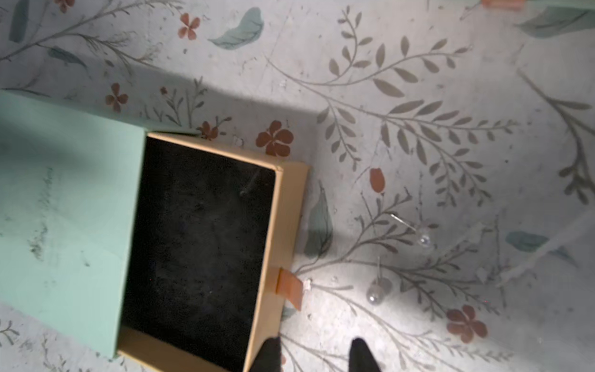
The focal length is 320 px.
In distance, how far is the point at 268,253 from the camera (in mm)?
113

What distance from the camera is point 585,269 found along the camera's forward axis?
0.11 metres

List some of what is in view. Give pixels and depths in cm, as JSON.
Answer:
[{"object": "tan drawer", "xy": [289, 211], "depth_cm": 12.5}]

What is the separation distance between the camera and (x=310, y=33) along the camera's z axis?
0.445 ft

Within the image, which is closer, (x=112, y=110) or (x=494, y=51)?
(x=494, y=51)

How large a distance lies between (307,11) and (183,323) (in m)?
0.14

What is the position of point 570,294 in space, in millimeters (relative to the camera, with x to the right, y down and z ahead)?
(99, 37, 111)

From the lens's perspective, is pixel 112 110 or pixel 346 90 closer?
pixel 346 90

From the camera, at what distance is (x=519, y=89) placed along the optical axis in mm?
110

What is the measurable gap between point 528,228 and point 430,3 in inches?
3.45

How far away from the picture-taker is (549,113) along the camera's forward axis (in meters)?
0.11

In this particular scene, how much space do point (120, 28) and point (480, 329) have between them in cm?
21.3

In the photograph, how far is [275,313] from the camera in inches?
5.34

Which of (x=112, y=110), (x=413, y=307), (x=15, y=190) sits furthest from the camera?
(x=112, y=110)

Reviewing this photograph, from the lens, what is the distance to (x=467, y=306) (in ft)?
0.40

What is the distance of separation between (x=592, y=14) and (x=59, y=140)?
0.21 metres

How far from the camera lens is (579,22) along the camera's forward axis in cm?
10.2

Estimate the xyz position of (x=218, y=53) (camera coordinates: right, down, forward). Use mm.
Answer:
(-36, -58, 151)
